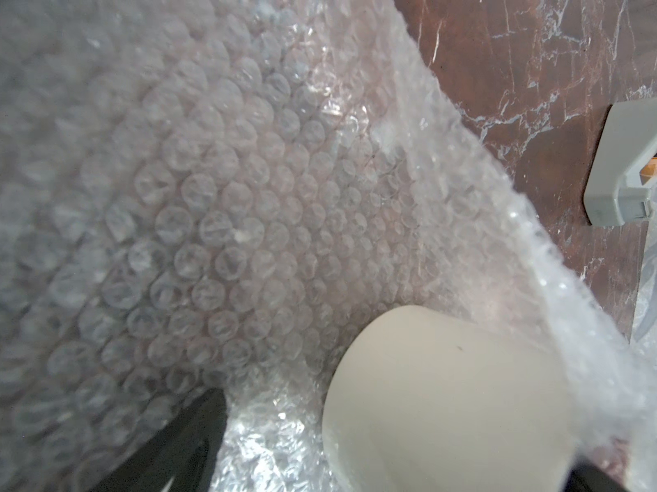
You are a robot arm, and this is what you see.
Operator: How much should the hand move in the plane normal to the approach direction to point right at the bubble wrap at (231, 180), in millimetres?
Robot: The sideways and vertical offset from the gripper's axis to the bubble wrap at (231, 180) is 40 mm left and 65 mm up.
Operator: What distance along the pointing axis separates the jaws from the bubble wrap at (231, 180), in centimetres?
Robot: In the pointing direction, the distance still to close between the jaws and the bubble wrap at (231, 180) is 2.8 cm.
